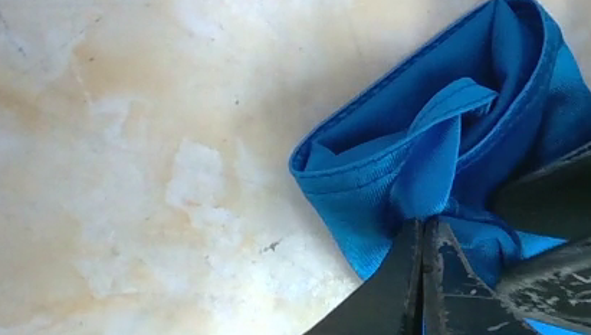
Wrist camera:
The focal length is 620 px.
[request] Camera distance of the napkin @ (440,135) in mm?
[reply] 150
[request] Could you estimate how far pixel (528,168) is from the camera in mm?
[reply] 180
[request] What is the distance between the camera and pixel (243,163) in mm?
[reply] 171
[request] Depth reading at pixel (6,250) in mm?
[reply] 160
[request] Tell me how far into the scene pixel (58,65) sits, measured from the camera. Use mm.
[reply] 156
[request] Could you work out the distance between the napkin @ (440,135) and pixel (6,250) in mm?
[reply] 105
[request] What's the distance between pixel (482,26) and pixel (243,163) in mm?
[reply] 78
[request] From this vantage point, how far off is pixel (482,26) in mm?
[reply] 173
